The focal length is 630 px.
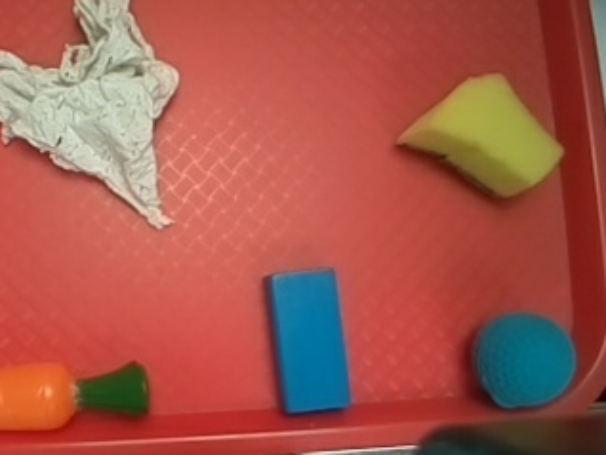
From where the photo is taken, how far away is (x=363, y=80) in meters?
0.318

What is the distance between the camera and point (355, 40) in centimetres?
32.1

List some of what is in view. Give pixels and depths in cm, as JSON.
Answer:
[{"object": "green sponge", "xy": [481, 139], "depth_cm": 29.0}, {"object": "red tray", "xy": [172, 438], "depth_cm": 25.2}, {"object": "blue ball", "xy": [526, 358], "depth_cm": 28.3}, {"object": "carrot", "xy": [6, 395], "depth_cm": 24.2}]

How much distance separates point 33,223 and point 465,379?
213mm

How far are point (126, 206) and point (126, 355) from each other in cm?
6.8

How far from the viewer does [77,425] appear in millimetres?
255

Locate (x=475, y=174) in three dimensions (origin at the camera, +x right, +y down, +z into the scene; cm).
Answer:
(7.8, -2.4, 30.5)

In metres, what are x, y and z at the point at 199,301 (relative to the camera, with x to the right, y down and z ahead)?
(-0.046, 0.033, 0.282)

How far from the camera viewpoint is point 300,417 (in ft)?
0.899

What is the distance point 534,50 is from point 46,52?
0.240m

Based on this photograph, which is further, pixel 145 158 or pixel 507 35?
pixel 507 35

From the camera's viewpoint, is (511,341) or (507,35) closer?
(511,341)

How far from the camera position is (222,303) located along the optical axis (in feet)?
0.933

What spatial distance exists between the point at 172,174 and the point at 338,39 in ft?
0.343

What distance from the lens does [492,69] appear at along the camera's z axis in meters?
0.336

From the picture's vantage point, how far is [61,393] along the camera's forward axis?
0.817 ft

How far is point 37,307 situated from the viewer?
26.5cm
